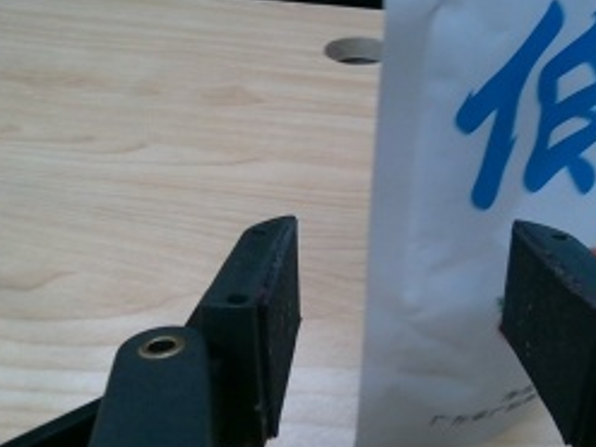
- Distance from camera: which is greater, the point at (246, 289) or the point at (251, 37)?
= point at (251, 37)
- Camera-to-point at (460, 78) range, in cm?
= 9.0
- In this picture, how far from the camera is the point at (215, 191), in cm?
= 26.7
